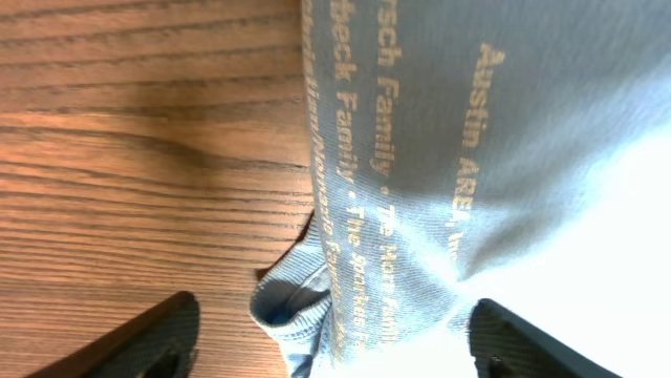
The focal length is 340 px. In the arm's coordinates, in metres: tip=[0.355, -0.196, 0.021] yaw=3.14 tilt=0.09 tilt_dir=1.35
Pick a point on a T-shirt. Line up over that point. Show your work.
T-shirt: pixel (488, 108)
Going straight down, the gripper lands at: (335, 248)
Error right in the image ~ 0.041 m
Error up in the image ~ 0.049 m
Image right, in the arm's axes = (cos(yaw), sin(yaw)) = (cos(3.14), sin(3.14)) = (-1.000, 0.002)
Image up, in the arm's axes = (-sin(yaw), cos(yaw)) = (-0.002, -1.000)
Move = error right * image right + error up * image up = 0.041 * (-1.000, 0.002) + 0.049 * (-0.002, -1.000) = (-0.041, -0.049) m
New position = tip + move = (0.355, -0.196) + (-0.041, -0.049) = (0.314, -0.245) m
Length of the move = sqrt((-0.041)**2 + (-0.049)**2) = 0.064 m
Lined up to begin with (within 0.02 m)? 0.064 >= 0.02, so no
